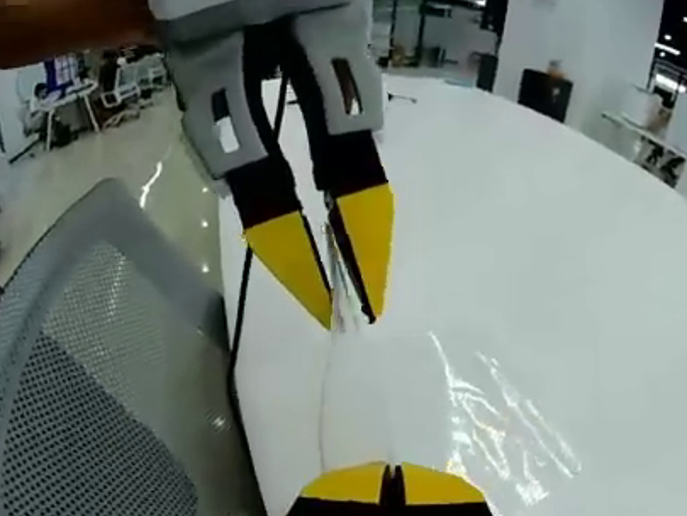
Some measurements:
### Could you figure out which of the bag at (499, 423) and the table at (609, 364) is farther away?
The table is deeper.

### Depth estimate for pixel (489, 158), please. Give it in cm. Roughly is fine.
It's about 69 cm away.

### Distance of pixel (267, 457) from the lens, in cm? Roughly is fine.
It's about 21 cm away.

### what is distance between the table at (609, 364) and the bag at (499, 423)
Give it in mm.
Around 148 mm, point to point.

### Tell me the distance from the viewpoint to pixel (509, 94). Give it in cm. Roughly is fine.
234 cm or so.

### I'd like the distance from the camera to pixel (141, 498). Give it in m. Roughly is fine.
0.15 m or so.

